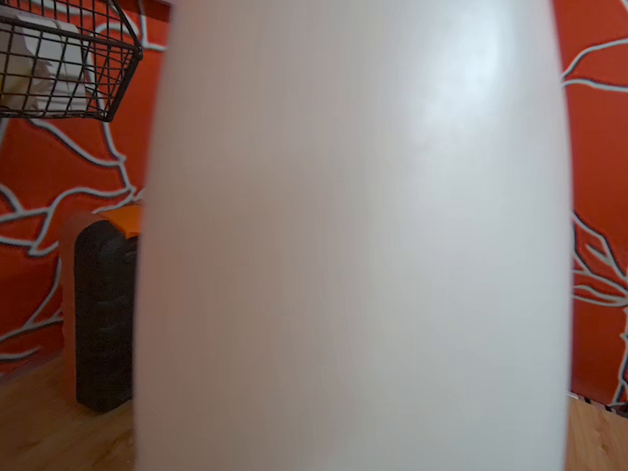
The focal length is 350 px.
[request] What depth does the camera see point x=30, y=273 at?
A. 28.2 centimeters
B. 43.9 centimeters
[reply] B
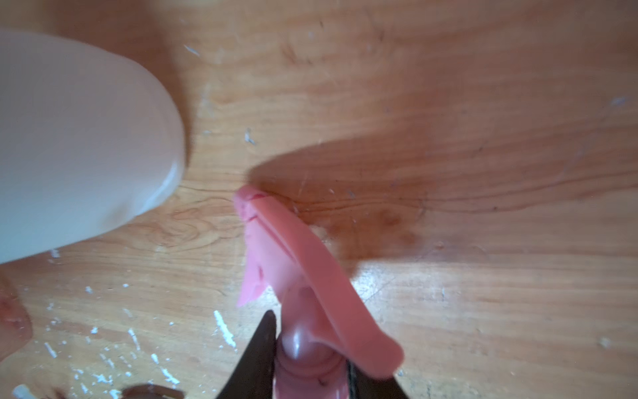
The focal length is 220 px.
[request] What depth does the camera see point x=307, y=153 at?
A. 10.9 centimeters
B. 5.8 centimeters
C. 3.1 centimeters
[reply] A
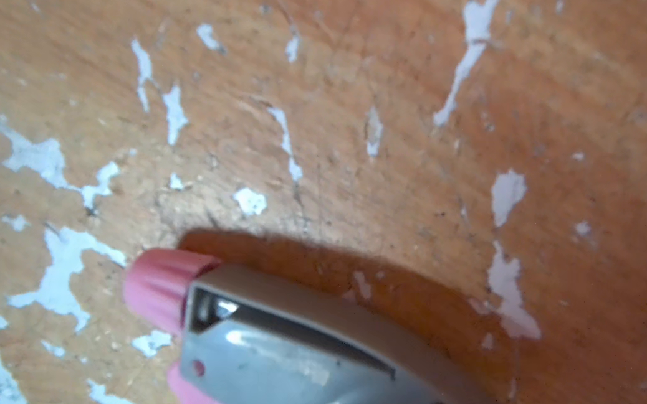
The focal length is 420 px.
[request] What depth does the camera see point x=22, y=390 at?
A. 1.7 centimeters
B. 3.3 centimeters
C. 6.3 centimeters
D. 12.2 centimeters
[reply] D
